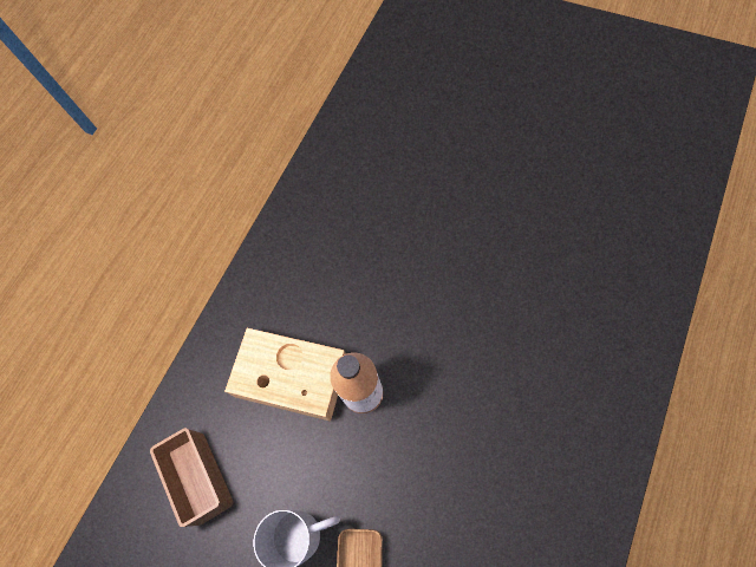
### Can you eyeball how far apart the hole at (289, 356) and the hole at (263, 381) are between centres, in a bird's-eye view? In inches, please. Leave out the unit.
2

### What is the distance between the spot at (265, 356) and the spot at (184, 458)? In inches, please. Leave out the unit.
8

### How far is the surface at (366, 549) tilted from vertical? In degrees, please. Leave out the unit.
90

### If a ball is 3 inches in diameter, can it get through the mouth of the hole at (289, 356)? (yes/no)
No

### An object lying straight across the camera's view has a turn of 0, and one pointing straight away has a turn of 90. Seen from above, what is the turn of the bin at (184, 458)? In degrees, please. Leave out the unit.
60

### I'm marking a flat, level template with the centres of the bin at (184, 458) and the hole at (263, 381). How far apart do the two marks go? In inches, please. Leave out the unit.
7

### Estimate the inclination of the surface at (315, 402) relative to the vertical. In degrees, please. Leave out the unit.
90

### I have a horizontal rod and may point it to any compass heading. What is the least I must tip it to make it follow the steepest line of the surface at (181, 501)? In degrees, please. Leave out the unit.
90

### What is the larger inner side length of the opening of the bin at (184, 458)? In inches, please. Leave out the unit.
5

